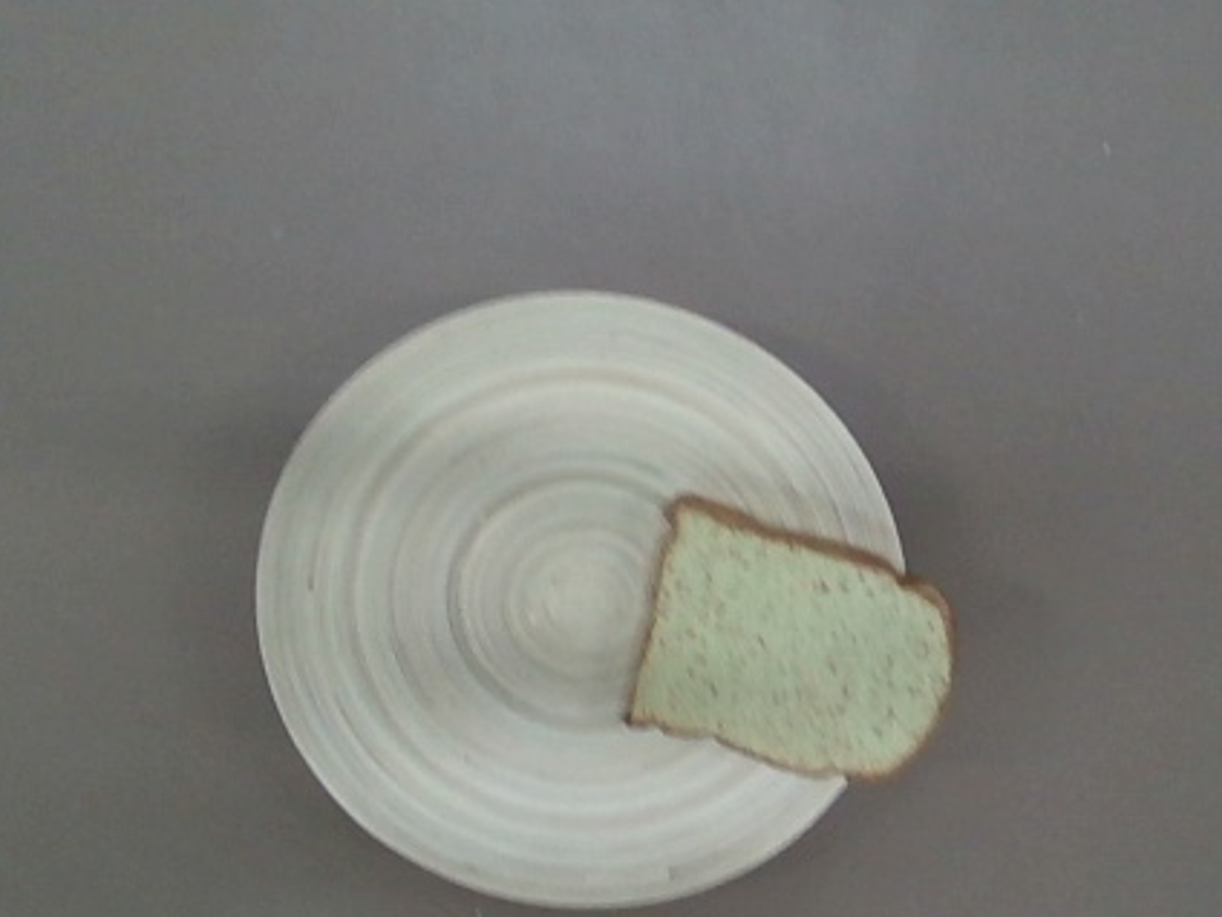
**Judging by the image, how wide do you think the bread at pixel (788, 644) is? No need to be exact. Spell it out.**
One hundred forty millimetres.

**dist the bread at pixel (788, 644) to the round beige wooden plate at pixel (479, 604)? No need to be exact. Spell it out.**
One hundred fifty millimetres.

